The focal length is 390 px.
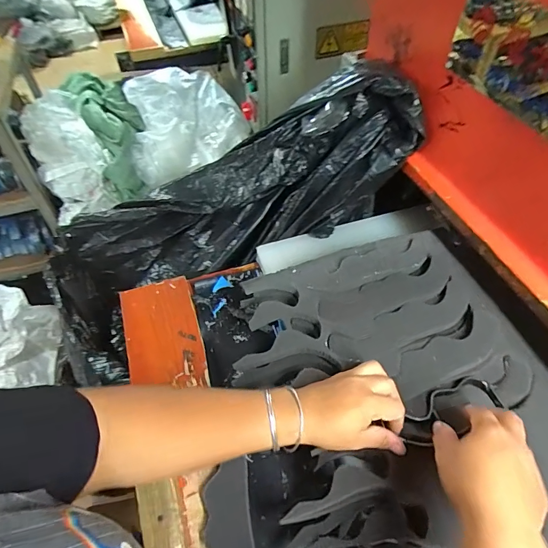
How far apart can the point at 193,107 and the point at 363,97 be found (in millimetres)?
826

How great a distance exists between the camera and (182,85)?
122.5 cm

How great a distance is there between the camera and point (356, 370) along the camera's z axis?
0.45m

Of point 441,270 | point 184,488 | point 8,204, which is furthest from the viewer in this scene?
point 8,204

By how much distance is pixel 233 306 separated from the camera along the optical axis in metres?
0.65

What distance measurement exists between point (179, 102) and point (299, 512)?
1.21 metres

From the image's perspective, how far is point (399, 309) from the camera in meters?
0.53

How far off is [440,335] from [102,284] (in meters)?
0.75

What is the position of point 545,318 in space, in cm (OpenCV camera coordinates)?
(32.0, 5.2, 45.8)

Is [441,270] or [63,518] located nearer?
[63,518]

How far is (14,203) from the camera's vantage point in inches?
47.07

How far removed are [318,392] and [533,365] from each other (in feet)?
0.93

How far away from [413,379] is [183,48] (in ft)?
4.21

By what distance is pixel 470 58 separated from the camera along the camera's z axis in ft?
1.63

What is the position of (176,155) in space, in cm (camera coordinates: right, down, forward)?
(-29.8, -36.0, 118.6)

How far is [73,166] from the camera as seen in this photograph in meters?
1.21

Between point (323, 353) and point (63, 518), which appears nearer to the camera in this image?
point (63, 518)

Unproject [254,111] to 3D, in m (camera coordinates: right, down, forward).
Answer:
(-0.060, -0.485, 1.162)

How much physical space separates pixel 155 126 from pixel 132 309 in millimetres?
834

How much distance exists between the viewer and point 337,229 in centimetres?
70.7

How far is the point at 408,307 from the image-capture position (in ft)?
1.73

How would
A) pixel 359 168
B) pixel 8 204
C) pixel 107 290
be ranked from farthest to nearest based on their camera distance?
pixel 8 204
pixel 107 290
pixel 359 168
